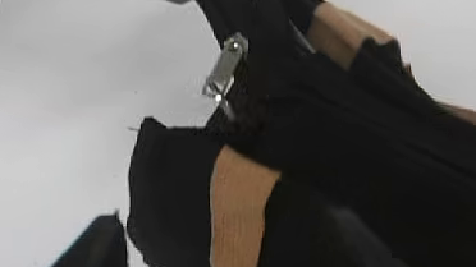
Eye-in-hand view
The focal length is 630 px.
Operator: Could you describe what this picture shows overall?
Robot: A black fabric item with tan stripes or panels lies on a plain, pale surface. A silvery metal zipper pull sits near the upper middle of it. Blurry dark shapes appear along the bottom of the view, probably the tips of the gripper.
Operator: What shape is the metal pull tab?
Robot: It is a narrow, elongated tab, roughly rectangular.
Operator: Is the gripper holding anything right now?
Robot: It doesn't appear to be gripping anything, though the blurry dark shape at the lower right overlaps the black fabric, so I can't tell whether it is touching it.
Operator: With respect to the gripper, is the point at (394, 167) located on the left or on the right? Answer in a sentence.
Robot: To center on the point at (394, 167), the arm must translate right.
